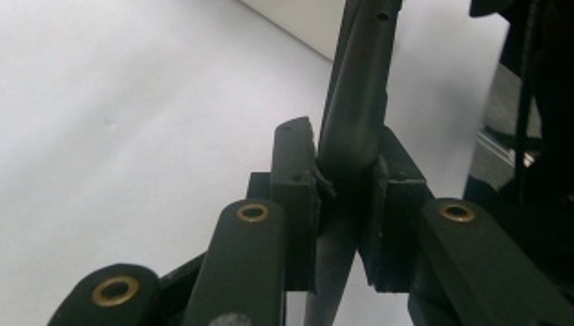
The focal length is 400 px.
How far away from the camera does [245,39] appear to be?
320 millimetres

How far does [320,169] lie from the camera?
91 millimetres

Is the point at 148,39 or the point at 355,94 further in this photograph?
the point at 148,39

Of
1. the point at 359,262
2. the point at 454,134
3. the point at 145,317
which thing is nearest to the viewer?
the point at 145,317

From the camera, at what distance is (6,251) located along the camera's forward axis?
20.3 centimetres

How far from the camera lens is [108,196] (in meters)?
0.232

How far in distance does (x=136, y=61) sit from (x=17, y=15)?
0.080 metres

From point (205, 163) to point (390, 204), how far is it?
0.196 meters

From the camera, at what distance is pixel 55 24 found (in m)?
0.267

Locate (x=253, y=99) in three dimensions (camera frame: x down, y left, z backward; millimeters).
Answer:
(-48, 25, -297)

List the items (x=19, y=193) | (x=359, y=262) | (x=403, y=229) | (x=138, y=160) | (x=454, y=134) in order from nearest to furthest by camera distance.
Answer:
(x=403, y=229), (x=19, y=193), (x=138, y=160), (x=359, y=262), (x=454, y=134)

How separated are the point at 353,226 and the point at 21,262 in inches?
7.53

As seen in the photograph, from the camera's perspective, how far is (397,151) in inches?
3.63

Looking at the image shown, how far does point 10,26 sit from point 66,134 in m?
0.088

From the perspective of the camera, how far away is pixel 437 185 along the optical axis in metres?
0.327

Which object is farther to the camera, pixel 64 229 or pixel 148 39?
pixel 148 39

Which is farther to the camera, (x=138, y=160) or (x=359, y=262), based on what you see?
(x=359, y=262)

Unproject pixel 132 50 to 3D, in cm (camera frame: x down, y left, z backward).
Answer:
(-8.0, 11.0, -27.9)

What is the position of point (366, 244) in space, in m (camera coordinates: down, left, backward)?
(0.018, -0.018, -0.090)

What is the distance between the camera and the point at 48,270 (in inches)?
8.13

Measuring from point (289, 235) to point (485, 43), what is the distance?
17.60 inches

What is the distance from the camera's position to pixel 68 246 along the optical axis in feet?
0.704

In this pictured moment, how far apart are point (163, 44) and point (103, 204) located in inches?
5.01
